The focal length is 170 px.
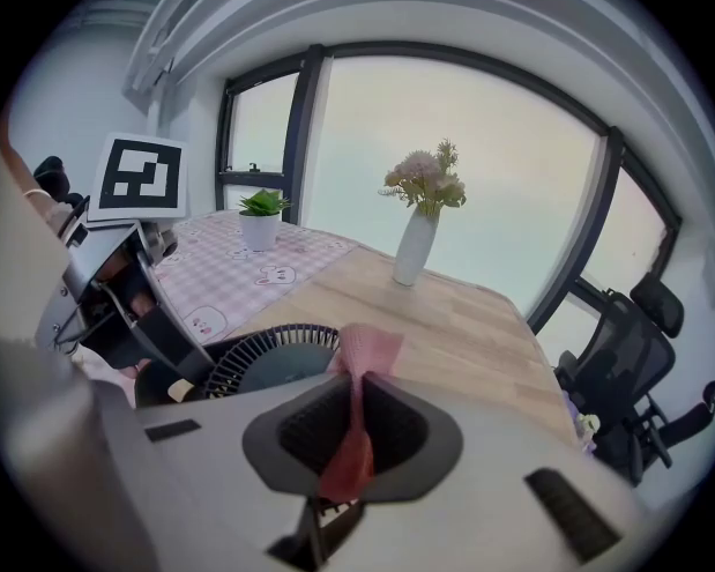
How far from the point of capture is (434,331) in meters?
0.306

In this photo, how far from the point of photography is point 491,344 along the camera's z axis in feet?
0.973

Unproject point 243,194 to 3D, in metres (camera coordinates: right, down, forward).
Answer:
(-0.957, -0.769, 1.215)

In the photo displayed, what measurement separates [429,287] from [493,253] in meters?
0.654

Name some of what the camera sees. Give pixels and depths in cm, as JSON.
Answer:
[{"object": "plant", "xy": [265, 202], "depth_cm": 37.9}, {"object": "cloth", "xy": [365, 346], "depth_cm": 11.2}]

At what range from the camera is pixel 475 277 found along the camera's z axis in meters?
0.882

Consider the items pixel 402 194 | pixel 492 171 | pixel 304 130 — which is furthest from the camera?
pixel 304 130

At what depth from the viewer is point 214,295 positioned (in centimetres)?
26.4

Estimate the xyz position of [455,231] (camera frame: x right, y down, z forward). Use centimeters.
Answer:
(51.9, -28.8, 83.5)

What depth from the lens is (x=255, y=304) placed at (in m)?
0.272

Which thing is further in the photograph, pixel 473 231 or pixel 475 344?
pixel 473 231

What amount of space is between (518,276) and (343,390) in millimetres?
1127

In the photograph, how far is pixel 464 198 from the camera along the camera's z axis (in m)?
0.280

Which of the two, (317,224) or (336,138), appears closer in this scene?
(336,138)

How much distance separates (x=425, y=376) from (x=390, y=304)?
0.159m

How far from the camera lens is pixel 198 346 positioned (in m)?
0.096

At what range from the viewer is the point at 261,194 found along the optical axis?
0.395 meters

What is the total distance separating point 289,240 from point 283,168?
2.517 feet
